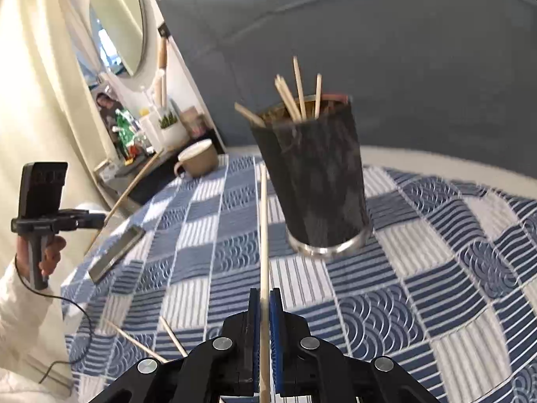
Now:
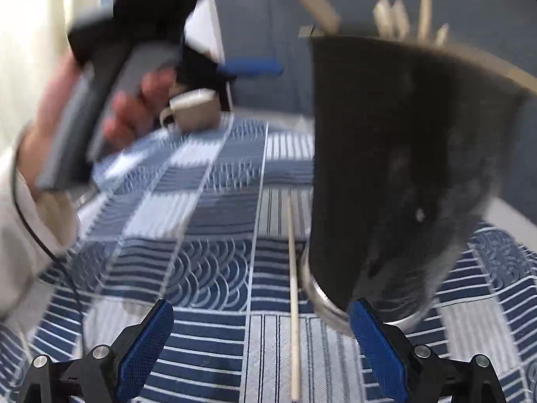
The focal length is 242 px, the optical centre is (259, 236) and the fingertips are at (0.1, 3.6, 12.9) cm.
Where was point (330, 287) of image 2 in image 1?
[301, 239]
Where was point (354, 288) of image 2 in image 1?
[308, 236]
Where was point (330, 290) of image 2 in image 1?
[302, 240]
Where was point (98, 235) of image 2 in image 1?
[156, 256]
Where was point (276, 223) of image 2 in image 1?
[276, 215]
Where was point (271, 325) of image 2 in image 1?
[275, 266]
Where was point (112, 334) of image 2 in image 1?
[184, 301]
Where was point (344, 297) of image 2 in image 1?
[307, 241]
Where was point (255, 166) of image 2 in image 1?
[251, 188]
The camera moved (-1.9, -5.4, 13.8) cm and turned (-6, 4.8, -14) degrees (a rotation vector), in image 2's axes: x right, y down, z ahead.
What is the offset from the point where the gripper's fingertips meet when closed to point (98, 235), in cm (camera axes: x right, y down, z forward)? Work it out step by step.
Match in image 1: (156, 256)
Lens distortion: too large to triangulate
Estimated depth: about 24.1 cm
Right of the camera: about -19.0 cm
Down from the camera: about -0.2 cm
From the fingertips = (right, down, depth) - fingertips = (-19.0, -0.2, 24.1) - (0.1, 3.6, 12.9) = (-19.1, -3.8, 11.2) cm
Is that point where the fingertips would close? no
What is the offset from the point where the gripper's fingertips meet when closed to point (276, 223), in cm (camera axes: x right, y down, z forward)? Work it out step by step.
Match in image 1: (276, 215)
Lens distortion: small
With the camera's turn undone = (276, 215) rotated by (6, -4.8, 14) degrees = (264, 192)
Disparity in y = 192 - 223 = -31 px
Pixels from centre = 192 - 236 = -44 px
Depth = (focal length * move down - pixels from centre * move ahead) / disparity = (242 * (-5.4) - (-44) * 13.8) / (-31) = (-1306.8 - (-607.2)) / (-31) = -699.6 / (-31) = 22.6 cm
Right of the camera = (x - centre x) * depth / focal length = (276 - 259) * 22.6 / 242 = 1.6 cm
Down from the camera = (y - centre y) * depth / focal length = (223 - 236) * 22.6 / 242 = -1.2 cm
From the fingertips = (right, down, depth) - fingertips = (1.6, -1.2, 22.6) - (0.1, 3.6, 12.9) = (1.5, -4.8, 9.7) cm
Is that point where the fingertips would close? no
